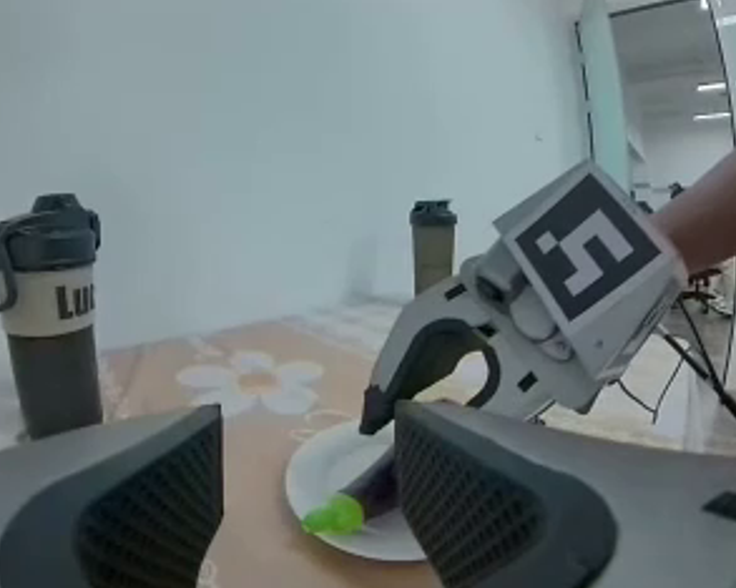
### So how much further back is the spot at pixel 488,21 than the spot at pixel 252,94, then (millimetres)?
~557 millimeters

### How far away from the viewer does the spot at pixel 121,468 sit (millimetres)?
~71 millimeters

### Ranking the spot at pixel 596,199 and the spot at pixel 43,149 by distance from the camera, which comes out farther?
the spot at pixel 43,149

